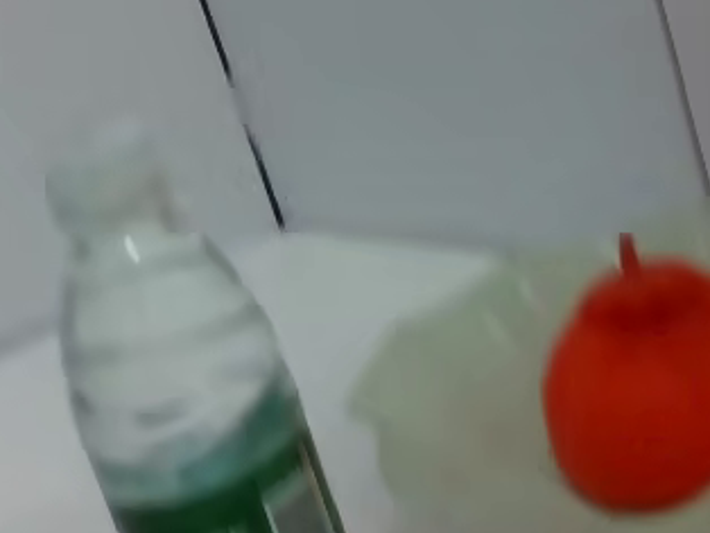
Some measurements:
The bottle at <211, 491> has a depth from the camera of thirty-six centimetres.
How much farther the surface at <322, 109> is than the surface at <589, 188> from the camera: eighteen centimetres.
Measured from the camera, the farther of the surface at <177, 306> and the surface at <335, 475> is the surface at <335, 475>.
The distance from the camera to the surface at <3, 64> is eighty-five centimetres.
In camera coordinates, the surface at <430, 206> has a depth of seventy-nine centimetres.
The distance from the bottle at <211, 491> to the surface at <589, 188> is thirty-six centimetres.
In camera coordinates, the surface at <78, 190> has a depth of thirty-five centimetres.
